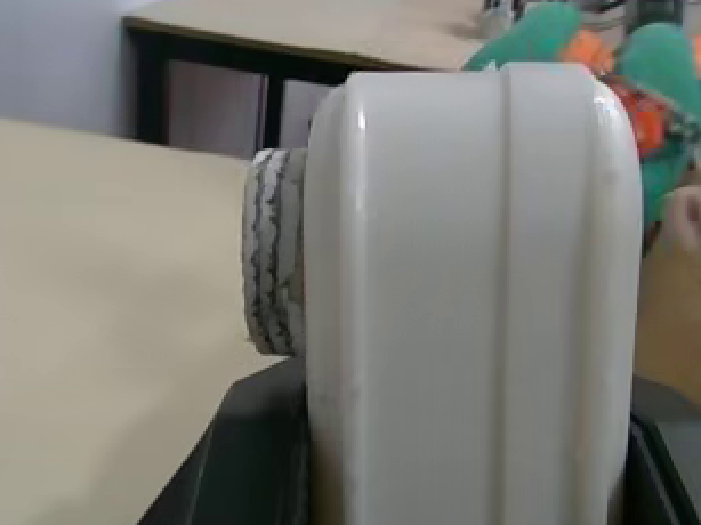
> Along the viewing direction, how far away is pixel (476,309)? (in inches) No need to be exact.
roughly 3 inches
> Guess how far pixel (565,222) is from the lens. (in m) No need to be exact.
roughly 0.07 metres
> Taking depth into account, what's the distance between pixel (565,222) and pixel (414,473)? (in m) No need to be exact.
roughly 0.02 metres
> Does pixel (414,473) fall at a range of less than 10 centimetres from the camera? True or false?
true
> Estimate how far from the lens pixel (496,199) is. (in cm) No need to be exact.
roughly 7 centimetres
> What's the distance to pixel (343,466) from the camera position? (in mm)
roughly 71 millimetres
